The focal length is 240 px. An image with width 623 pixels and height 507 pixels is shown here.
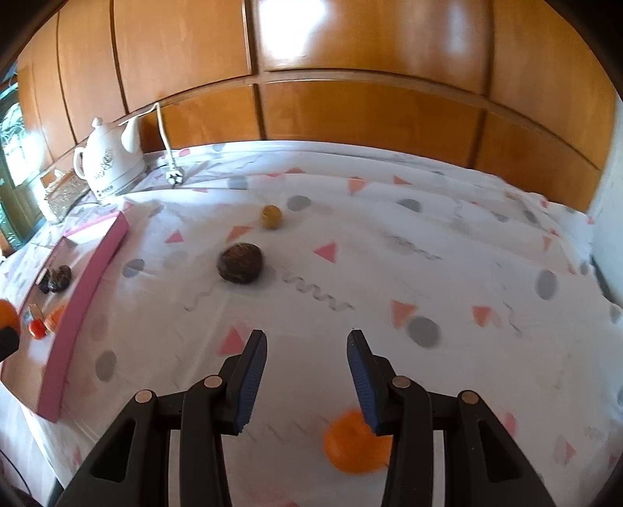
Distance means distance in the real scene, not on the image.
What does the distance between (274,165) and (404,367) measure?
338mm

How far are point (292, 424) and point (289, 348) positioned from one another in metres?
0.057

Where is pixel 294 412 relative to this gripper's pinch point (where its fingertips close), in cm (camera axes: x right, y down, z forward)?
(-0.9, 5.5, 0.9)

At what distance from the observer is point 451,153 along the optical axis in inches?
12.68

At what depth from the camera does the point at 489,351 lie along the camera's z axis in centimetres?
15.1

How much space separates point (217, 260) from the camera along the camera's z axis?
211mm

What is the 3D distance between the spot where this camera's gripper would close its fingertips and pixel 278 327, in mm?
58

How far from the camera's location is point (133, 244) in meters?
0.257

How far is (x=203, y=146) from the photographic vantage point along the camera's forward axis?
1.350ft

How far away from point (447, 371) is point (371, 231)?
6.40 inches

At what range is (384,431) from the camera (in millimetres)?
61

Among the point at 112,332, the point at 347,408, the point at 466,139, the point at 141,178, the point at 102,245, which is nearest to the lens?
the point at 347,408

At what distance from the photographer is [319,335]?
17.7 centimetres

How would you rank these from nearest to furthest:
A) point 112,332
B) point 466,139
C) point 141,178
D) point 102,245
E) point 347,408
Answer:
point 347,408, point 112,332, point 102,245, point 466,139, point 141,178

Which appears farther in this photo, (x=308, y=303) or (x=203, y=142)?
(x=203, y=142)

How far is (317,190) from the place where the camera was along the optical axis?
29.0cm

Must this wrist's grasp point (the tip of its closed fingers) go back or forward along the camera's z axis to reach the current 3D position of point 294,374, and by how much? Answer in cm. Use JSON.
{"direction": "forward", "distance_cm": 2.7}

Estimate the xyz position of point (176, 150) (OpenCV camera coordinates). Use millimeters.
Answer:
(-290, -273, 431)

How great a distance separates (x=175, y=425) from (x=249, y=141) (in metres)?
0.453

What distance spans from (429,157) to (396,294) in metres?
0.294

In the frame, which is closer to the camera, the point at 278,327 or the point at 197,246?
the point at 278,327

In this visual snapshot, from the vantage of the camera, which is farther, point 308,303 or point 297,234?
point 297,234

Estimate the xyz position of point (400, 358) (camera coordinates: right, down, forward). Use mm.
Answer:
(69, 63, 159)

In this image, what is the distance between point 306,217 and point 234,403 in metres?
0.231

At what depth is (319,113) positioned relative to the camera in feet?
1.121

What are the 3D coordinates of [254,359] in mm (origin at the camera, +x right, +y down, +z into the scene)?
(-21, 36, 93)

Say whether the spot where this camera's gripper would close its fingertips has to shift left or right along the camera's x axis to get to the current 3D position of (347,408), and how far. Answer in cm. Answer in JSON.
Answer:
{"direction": "right", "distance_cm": 2.6}
